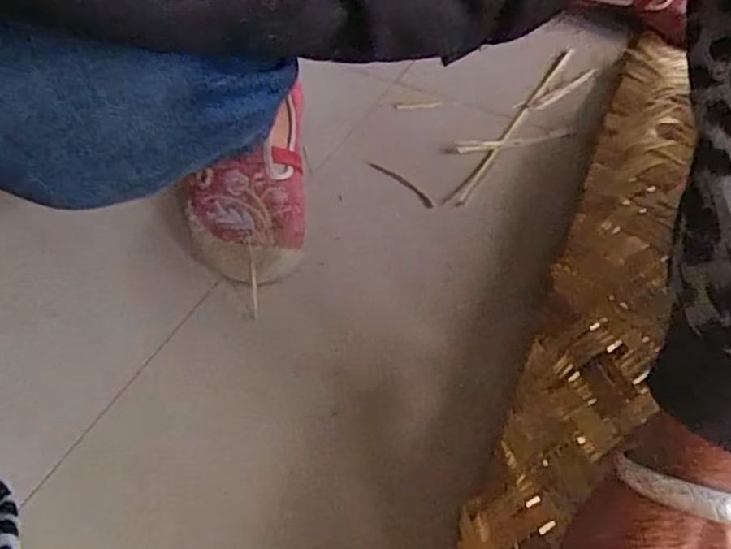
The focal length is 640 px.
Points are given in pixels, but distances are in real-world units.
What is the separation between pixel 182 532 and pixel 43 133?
0.28m

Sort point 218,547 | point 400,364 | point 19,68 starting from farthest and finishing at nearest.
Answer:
point 400,364, point 218,547, point 19,68

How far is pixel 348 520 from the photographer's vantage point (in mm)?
390

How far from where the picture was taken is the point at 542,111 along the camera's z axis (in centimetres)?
63.0

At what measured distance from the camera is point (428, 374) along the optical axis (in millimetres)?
453

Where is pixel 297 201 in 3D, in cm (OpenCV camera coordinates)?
(-5.6, -6.0, 52.2)

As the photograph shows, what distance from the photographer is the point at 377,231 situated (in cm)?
54.7

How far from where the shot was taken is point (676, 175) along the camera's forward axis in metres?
0.50

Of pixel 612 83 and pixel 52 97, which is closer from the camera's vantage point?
pixel 52 97

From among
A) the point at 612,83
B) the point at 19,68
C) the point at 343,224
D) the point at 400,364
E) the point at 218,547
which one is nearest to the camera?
the point at 19,68

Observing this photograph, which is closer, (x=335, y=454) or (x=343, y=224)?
(x=335, y=454)

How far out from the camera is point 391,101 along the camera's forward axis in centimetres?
65.8

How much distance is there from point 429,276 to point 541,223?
0.10 meters

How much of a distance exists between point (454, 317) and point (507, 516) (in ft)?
0.54

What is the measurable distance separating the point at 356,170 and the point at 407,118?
9.3cm

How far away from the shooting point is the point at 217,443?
0.42 metres

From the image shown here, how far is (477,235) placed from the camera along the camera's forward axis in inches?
21.05

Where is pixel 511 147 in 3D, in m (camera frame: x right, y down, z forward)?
(0.137, -0.119, 0.597)

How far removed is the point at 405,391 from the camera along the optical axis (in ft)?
1.46

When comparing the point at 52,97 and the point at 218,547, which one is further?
the point at 218,547

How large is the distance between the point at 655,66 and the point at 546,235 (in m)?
0.28

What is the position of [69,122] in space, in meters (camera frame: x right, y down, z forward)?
(-0.090, -0.046, 0.194)

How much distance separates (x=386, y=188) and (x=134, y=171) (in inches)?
14.45
